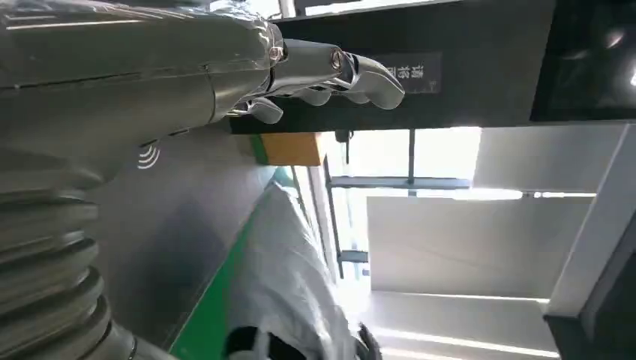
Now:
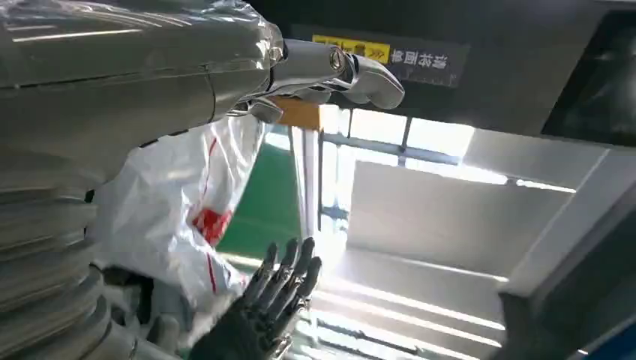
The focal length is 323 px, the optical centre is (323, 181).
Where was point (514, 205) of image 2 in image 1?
[537, 218]
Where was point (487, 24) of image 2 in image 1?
[453, 30]
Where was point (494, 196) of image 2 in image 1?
[514, 213]
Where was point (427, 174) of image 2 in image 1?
[440, 202]
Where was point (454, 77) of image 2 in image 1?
[434, 83]
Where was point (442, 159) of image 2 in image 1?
[452, 185]
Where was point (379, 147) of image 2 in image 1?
[387, 183]
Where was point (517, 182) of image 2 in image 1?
[535, 195]
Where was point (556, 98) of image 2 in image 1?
[536, 85]
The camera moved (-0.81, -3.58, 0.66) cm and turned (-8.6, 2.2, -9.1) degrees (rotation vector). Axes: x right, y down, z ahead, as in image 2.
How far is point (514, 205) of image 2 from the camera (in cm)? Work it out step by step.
Same point in image 1: (537, 218)
Lens distortion: small
Without the rotation = (537, 218) rotated by (8.6, -2.2, 9.1) degrees = (513, 200)
Shift in y = 200 - 205 = -5 px, too small to triangulate
Depth by eye: about 335.8 cm
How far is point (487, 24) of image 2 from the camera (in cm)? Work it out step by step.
Same point in image 1: (453, 30)
Lens distortion: small
Without the rotation = (453, 30) rotated by (8.6, -2.2, 9.1) degrees = (476, -7)
Shift in y = -7 - 24 = -31 px
Pixels from centre = -7 - 181 = -188 px
Depth = (focal length * move down - pixels from centre * move ahead) / shift = (323 * (-3.58) - (-188) * 0.66) / (-31) = (-1156.34 - (-124.08)) / (-31) = -1032.26 / (-31) = 33.3 cm
